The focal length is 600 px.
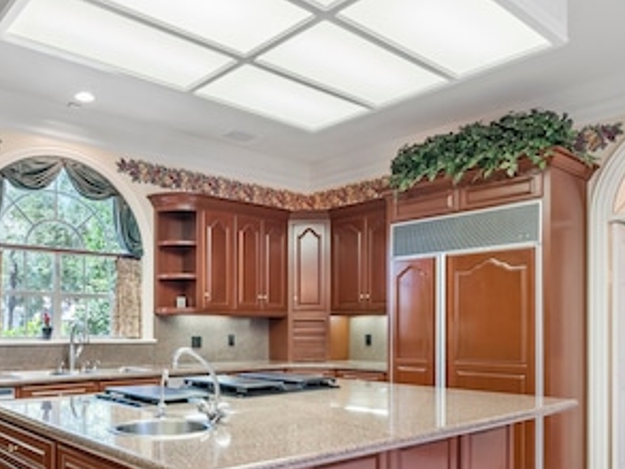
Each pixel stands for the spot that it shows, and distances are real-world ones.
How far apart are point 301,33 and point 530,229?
2.46 metres

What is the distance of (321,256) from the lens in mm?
6216

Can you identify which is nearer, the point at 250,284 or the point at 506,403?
the point at 506,403

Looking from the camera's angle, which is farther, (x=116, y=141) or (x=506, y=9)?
(x=116, y=141)

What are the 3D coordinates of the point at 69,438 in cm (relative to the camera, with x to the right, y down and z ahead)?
(-81, 67, 185)

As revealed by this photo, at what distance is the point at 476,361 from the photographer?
4578mm

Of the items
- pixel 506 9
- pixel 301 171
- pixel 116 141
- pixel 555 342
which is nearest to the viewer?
pixel 506 9

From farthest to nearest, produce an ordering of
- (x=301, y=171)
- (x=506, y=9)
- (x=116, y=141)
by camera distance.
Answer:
(x=301, y=171)
(x=116, y=141)
(x=506, y=9)

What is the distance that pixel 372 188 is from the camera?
246 inches

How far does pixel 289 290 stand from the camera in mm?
5998

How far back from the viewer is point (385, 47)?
2882mm

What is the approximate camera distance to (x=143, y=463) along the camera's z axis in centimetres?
153

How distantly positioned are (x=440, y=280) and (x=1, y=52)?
3.49 meters

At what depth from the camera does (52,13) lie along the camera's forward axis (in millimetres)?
2434

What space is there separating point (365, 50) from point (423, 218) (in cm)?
230

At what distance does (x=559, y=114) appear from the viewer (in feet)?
16.4

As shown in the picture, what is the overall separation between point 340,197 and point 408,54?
3.65 m

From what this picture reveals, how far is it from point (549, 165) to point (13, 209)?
12.7 feet

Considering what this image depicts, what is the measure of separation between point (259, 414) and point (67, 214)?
10.3ft

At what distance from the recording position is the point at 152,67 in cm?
288

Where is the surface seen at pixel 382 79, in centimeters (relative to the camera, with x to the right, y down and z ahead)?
(32, -74, 320)

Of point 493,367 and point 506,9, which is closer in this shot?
point 506,9

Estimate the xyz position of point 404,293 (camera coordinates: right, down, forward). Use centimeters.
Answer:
(72, 50, 506)
